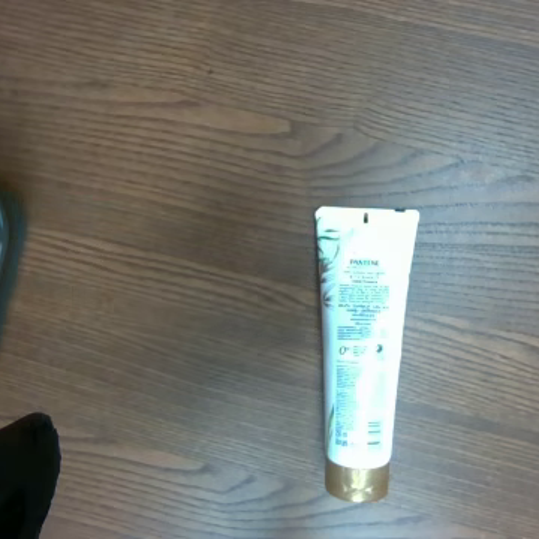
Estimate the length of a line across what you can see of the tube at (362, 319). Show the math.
Real size ≈ 21.7 cm
Endpoints: (356, 502), (367, 209)
Size in the image = √((367 − 356)² + (502 − 209)²) = 293 px
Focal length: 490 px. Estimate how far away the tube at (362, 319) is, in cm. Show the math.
Depth = focal length × real size ÷ size in the image = 490 × 21.7 ÷ 293 = 36.3 cm
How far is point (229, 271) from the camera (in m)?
0.388
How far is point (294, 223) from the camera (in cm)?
38.1
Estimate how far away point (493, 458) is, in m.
0.388
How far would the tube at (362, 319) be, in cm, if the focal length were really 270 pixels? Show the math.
Depth = focal length × real size ÷ size in the image = 270 × 21.7 ÷ 293 = 20.0 cm
